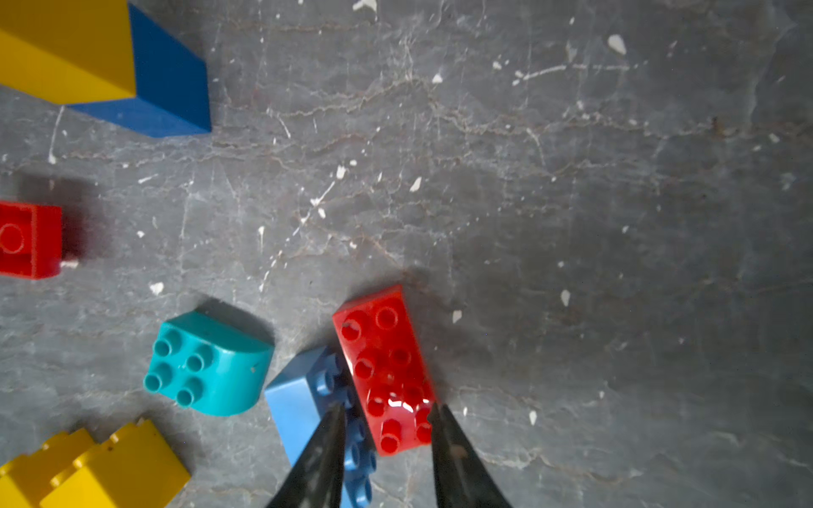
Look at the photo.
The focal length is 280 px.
### length the red lego brick at (371, 321) please
A rough figure will do. Answer in a sentence.
That's around 64 millimetres.

### Tell me how wide the red lego brick at (371, 321) is. A rough figure will do. Tell me briefly.
Just about 31 millimetres.

